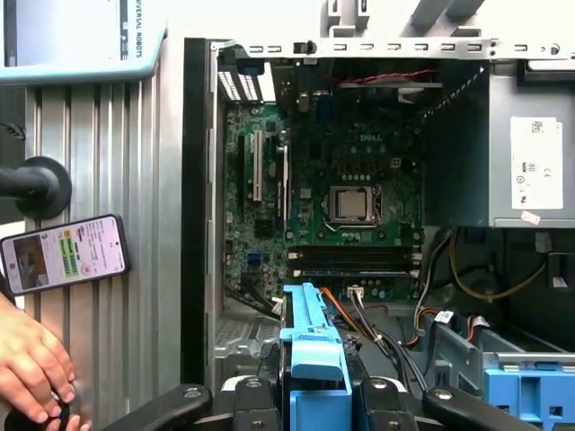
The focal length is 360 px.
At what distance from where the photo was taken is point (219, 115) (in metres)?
0.37

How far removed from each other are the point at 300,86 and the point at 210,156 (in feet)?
0.49

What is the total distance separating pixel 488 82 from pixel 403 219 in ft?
0.61

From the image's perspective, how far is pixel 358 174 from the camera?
1.429 feet

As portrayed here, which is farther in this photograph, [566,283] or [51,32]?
[51,32]

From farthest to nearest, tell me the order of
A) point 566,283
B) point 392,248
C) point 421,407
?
point 392,248 > point 566,283 > point 421,407

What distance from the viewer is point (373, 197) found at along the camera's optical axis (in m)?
0.44

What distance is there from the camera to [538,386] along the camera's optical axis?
28.6 cm

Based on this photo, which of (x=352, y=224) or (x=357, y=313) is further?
(x=352, y=224)

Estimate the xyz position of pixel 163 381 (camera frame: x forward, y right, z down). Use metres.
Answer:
(0.461, -0.163, 0.211)

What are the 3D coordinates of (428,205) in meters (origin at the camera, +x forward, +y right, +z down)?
(0.444, 0.176, -0.018)

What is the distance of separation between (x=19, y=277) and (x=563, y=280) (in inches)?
23.80

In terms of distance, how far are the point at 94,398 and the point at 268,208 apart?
1.117 feet

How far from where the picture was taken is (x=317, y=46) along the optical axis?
0.29 m

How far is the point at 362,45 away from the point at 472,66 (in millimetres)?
100

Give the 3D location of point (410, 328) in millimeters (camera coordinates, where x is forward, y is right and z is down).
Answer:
(441, 153, 135)

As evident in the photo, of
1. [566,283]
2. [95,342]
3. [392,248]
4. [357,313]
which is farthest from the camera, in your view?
[95,342]

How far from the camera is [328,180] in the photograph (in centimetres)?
44.2

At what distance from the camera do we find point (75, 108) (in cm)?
46.5

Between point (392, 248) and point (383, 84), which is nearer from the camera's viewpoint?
point (383, 84)

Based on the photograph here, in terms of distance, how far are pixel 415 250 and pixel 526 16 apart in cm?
33.6

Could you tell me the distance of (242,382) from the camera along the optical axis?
10.7cm

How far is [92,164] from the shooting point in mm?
464
